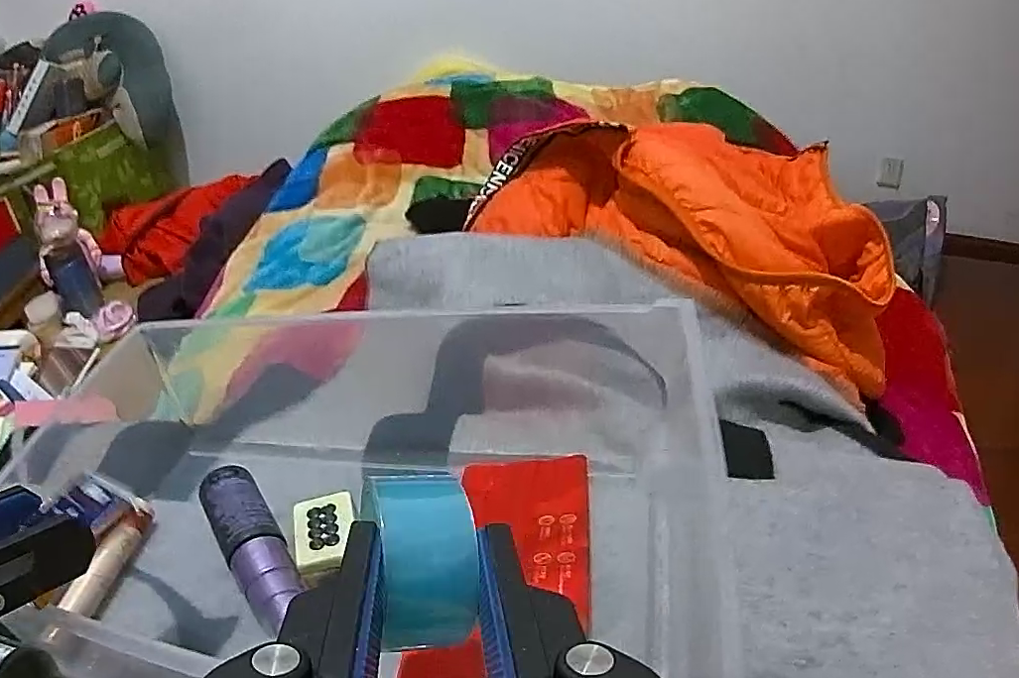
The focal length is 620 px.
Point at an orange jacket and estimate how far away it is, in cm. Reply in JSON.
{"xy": [730, 212], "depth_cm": 39.2}
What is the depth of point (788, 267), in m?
0.39
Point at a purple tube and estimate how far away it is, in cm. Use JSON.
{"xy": [253, 538], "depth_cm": 22.4}
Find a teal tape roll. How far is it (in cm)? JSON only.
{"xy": [425, 568], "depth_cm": 11.2}
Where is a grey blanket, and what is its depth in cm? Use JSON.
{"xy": [831, 547], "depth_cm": 19.2}
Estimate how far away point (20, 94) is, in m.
1.45
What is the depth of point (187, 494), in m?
0.29
